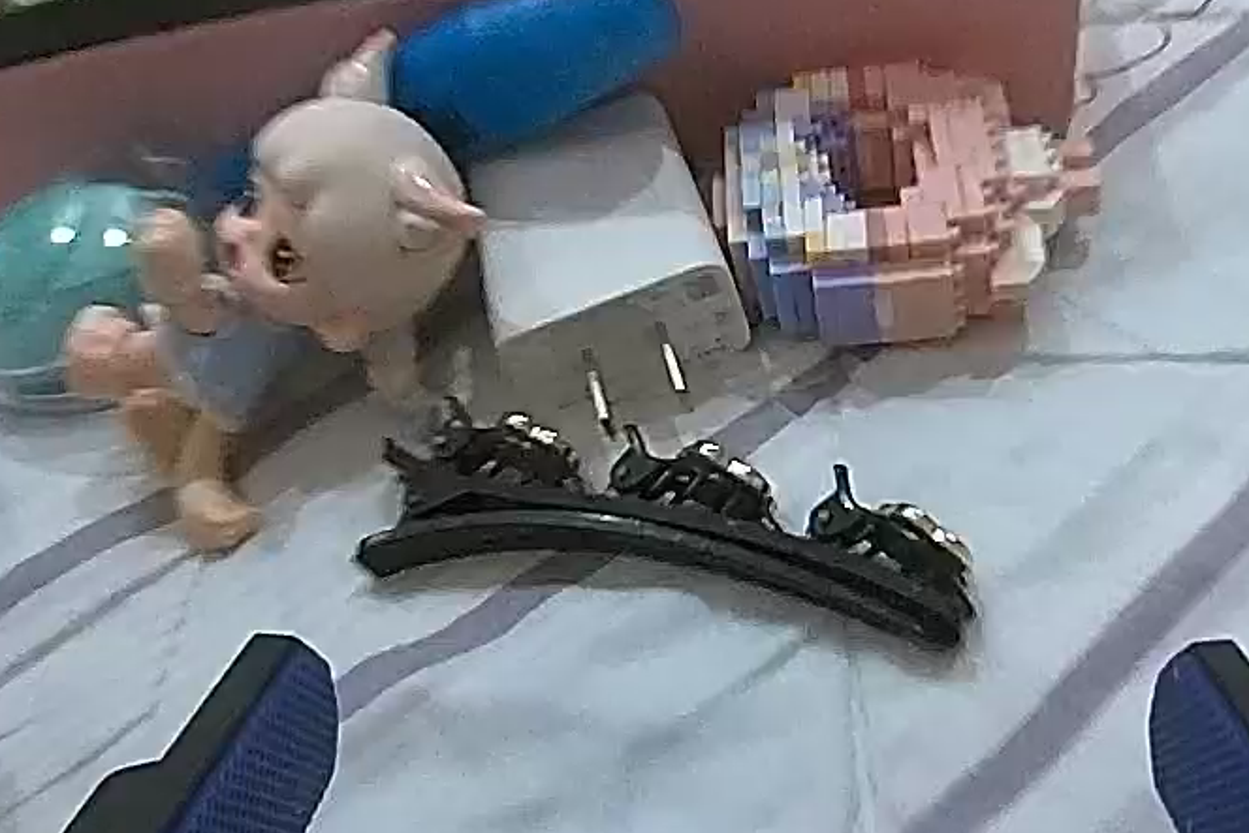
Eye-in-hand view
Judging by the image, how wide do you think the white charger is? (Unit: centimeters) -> 3.8 cm
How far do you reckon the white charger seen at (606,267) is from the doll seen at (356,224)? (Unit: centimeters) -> 4.0 cm
